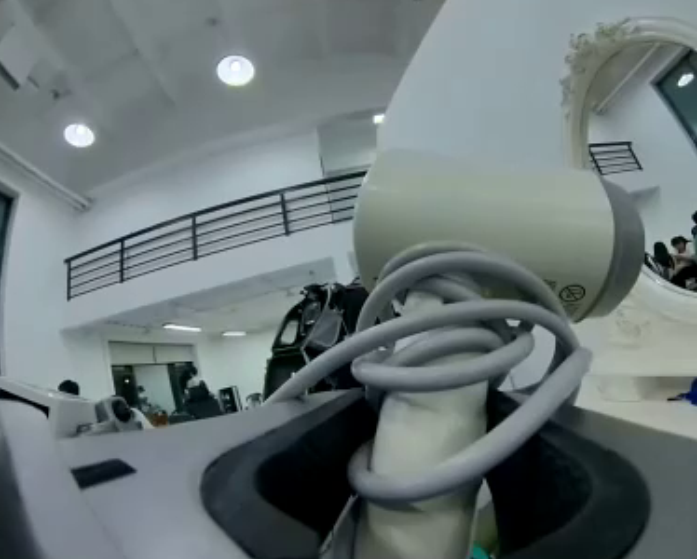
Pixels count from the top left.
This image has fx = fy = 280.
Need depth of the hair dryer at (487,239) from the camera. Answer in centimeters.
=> 9.9 cm
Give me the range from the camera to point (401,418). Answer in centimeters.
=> 9.2 cm
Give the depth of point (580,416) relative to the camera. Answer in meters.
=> 0.062 m
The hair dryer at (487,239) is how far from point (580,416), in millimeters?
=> 71 mm
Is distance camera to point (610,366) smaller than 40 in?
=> yep
